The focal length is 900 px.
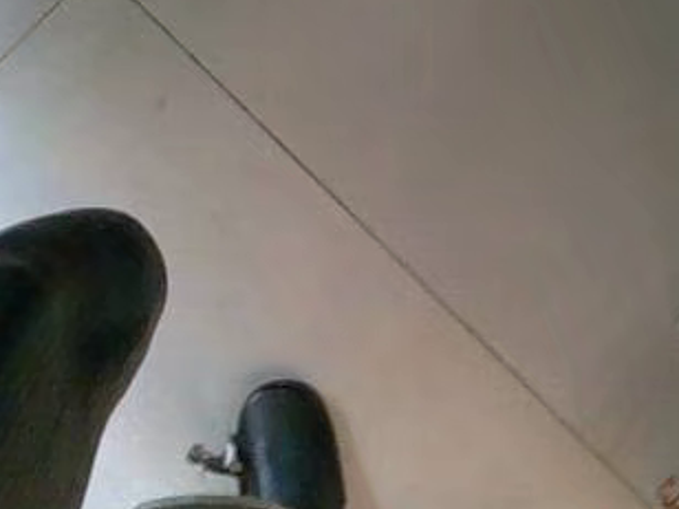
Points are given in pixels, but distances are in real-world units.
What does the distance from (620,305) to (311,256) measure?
9.02 inches

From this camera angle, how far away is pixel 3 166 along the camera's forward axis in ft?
2.175

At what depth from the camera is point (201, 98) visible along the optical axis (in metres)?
0.656

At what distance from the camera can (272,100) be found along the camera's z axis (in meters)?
0.654

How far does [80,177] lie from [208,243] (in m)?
0.105

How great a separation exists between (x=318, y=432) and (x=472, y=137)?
0.782 ft

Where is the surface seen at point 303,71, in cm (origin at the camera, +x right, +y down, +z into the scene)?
(-2.7, -13.5, 65.2)

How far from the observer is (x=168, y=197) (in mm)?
659

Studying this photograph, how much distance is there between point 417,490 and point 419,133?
0.260 meters

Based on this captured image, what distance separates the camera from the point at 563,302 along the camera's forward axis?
2.138 feet

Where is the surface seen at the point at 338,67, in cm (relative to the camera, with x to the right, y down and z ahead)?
(-0.1, -13.8, 65.1)

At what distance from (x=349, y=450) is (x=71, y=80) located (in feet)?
1.111

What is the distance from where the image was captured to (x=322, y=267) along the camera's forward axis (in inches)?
25.86

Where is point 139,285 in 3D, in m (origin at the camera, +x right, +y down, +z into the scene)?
(-0.022, 0.003, 0.100)

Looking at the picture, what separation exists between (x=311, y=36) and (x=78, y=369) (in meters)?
0.592

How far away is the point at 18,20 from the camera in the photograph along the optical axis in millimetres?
661

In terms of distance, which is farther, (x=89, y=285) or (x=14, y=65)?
(x=14, y=65)

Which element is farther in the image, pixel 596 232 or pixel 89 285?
pixel 596 232

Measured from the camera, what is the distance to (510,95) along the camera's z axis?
2.123 ft

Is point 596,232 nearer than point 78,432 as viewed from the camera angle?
No

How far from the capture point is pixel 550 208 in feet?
2.131
